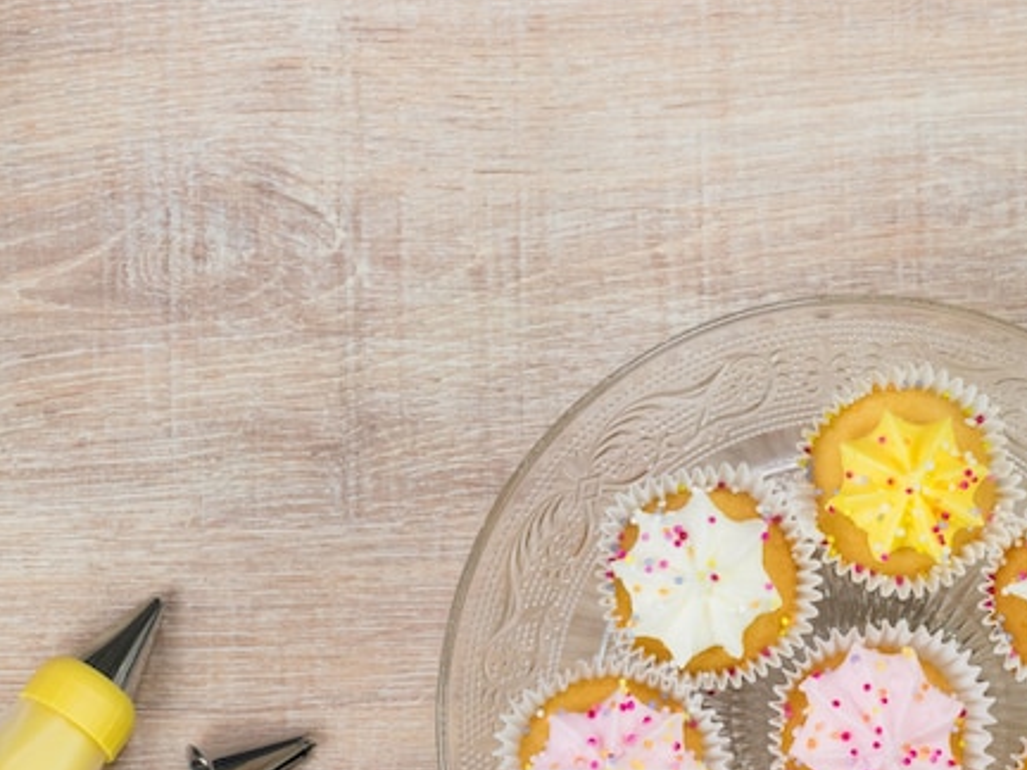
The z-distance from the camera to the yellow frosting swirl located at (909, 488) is 62.9 cm.
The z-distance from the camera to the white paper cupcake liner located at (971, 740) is 64.4 cm.
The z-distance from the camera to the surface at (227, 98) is 66.0 cm.
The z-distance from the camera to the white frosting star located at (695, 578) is 63.3 cm.
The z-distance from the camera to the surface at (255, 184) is 66.1 cm.
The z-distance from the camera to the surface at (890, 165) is 65.4 cm.
